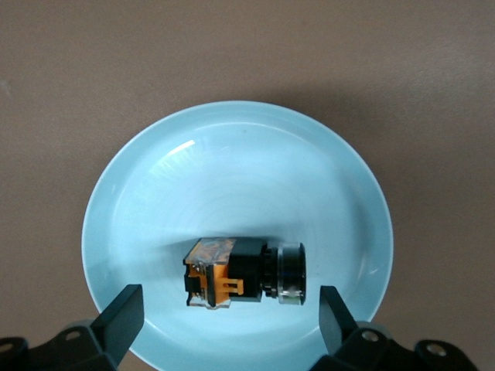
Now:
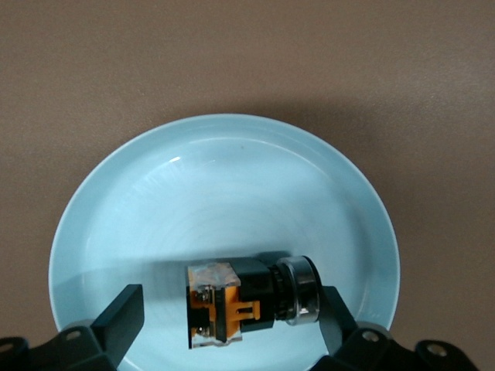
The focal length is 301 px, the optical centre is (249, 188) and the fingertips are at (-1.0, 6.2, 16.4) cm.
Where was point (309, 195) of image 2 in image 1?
[309, 174]
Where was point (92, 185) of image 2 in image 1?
[113, 171]
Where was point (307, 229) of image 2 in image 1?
[308, 206]
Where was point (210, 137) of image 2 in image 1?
[215, 123]
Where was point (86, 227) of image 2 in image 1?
[110, 208]
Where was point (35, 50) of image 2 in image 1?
[58, 54]
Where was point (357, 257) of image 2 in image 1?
[355, 233]
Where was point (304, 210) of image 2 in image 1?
[305, 188]
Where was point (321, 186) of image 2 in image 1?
[319, 165]
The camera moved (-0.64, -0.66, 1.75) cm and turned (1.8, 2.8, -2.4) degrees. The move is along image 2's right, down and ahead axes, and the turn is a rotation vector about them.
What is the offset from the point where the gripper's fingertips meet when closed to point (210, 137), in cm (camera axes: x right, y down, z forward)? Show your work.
In image 1: (215, 123)
Lens distortion: small
With the camera's turn undone = (215, 123) rotated by (-1.8, -2.8, 2.4) degrees = (203, 131)
Shift in x = 203 − 210 = -7 px, too small to triangulate
Depth ≈ 15.1 cm
Right of the camera = (x − centre x) × depth ÷ focal length = (210 − 249) × 15.1 ÷ 301 = -2.0 cm
Down from the camera = (y − centre y) × depth ÷ focal length = (137 − 188) × 15.1 ÷ 301 = -2.6 cm
Offset = (right, down, depth) − fingertips = (-2.0, -2.6, 15.1) − (-1.0, 6.2, 16.4) = (-1.0, -8.8, -1.3) cm
If I closed now, would that point be between the fingertips? no
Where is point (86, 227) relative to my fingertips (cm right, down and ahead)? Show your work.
In image 1: (110, 208)
Lens distortion: small
With the camera's turn undone = (110, 208) rotated by (-1.8, -2.8, 2.4) degrees = (90, 212)
Shift in y = 212 − 227 = -15 px
Pixels from centre = 212 − 188 = 24 px
Depth = (focal length × move down − pixels from centre × move ahead) ÷ shift = (301 × (-0.66) − 24 × 1.75) ÷ (-15) = (-198.66 − 42) ÷ (-15) = -240.66 ÷ (-15) = 16.0 cm
Right of the camera = (x − centre x) × depth ÷ focal length = (86 − 249) × 16.0 ÷ 301 = -8.7 cm
Down from the camera = (y − centre y) × depth ÷ focal length = (227 − 188) × 16.0 ÷ 301 = 2.1 cm
Offset = (right, down, depth) − fingertips = (-8.7, 2.1, 16.0) − (-1.0, 6.2, 16.4) = (-7.7, -4.1, -0.4) cm
If I closed now, would that point be between the fingertips? no
